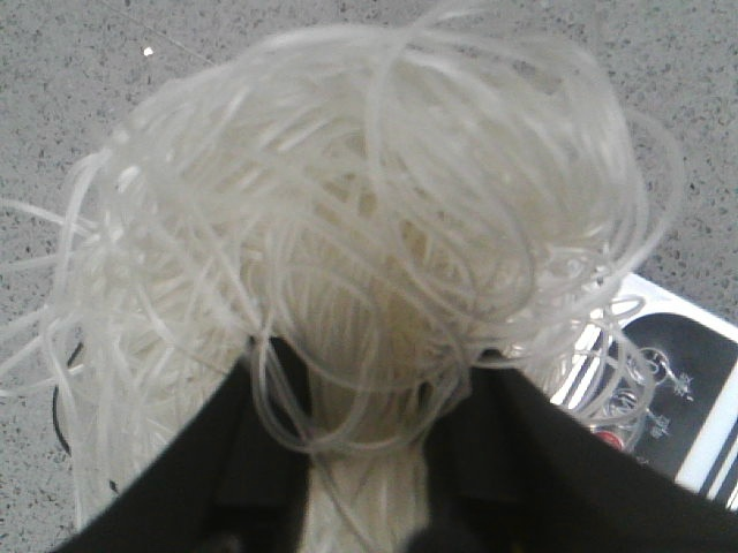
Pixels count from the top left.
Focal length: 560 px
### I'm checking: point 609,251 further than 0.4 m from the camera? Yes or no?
No.

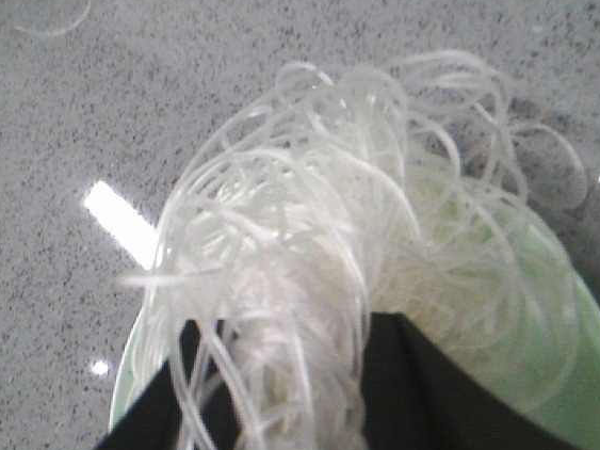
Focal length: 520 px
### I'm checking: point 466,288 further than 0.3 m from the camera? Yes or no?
No.

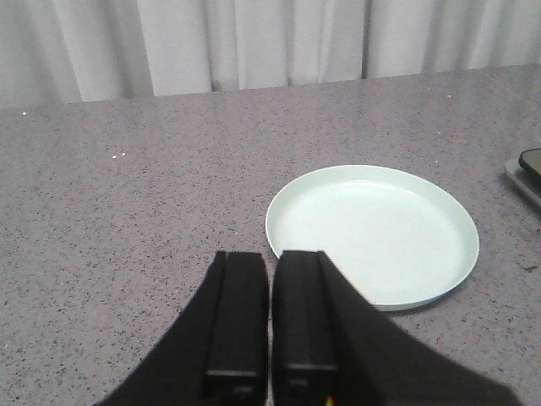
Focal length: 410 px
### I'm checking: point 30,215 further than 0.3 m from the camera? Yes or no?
Yes.

